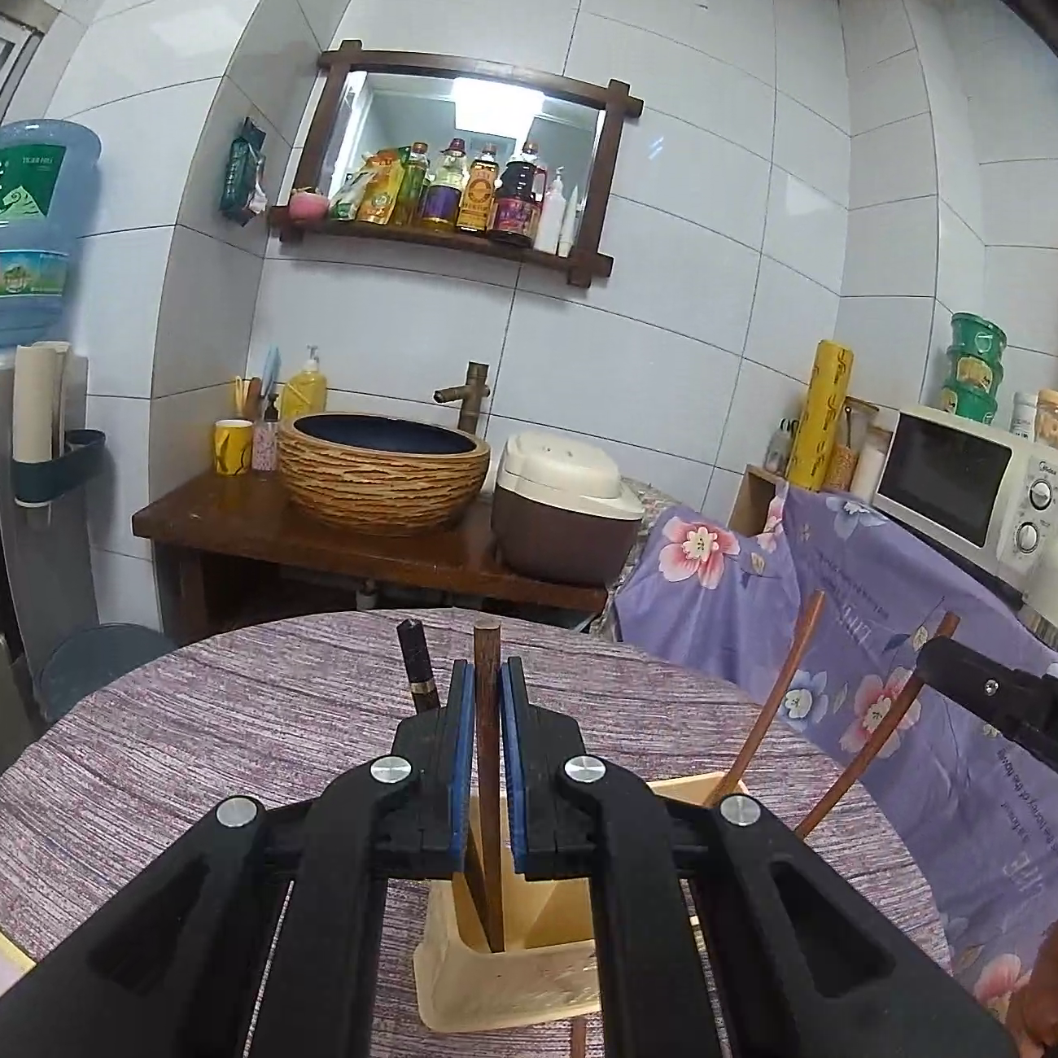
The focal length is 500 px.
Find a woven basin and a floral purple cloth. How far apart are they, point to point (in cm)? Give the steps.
Woven basin: pixel (383, 473), depth ≈ 71.3 cm
Floral purple cloth: pixel (854, 619), depth ≈ 73.3 cm
Offset in the image plane ≈ 86.1 cm
Depth offset = 73.3 − 71.3 = 2.0 cm
Distance = √(offset in the image plane² + depth offset²) = √(86.1² + 2.0²) = 86.1 cm
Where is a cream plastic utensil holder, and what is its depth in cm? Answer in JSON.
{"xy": [487, 969], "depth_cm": 11.7}
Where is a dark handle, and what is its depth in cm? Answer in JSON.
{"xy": [418, 660], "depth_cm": 15.6}
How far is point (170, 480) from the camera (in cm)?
79.3
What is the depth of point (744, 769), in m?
0.192
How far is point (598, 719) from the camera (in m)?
0.459
